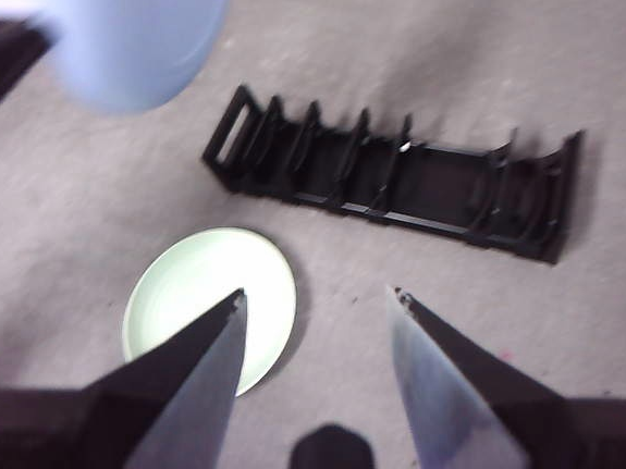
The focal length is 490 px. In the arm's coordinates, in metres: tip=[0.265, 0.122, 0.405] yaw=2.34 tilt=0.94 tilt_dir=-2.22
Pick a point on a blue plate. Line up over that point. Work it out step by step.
Blue plate: at (137, 23)
Spot straight below the gripper: (403, 451)
Error right in the image ≈ -0.094 m
Error up in the image ≈ 0.147 m
Image right, in the arm's axes = (cos(yaw), sin(yaw)) = (cos(2.34), sin(2.34)) = (-0.696, 0.718)
Image up, in the arm's axes = (-sin(yaw), cos(yaw)) = (-0.718, -0.696)
Move = error right × image right + error up × image up = -0.094 × (-0.696, 0.718) + 0.147 × (-0.718, -0.696) = (-0.040, -0.170) m
Goal = tip + move = (0.265, 0.122) + (-0.040, -0.170) = (0.225, -0.048) m
Length of the move = √((-0.040)² + (-0.170)²) = 0.175 m
Lined up before moving (within 0.02 m)? 0.175 ≥ 0.02, so no
